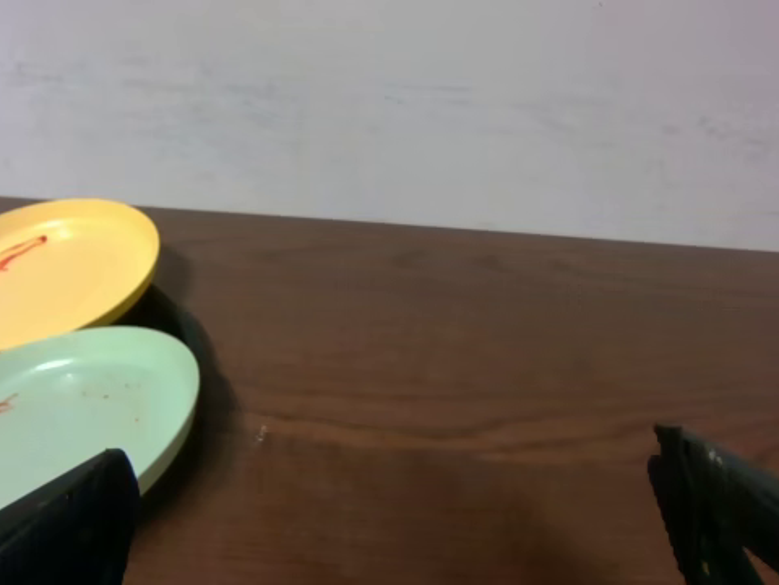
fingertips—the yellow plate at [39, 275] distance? 17.0 inches.
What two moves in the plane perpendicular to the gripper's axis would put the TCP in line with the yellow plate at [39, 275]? Left: 10.9 inches, down: 3.7 inches.
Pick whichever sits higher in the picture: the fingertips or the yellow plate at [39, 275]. The yellow plate at [39, 275].
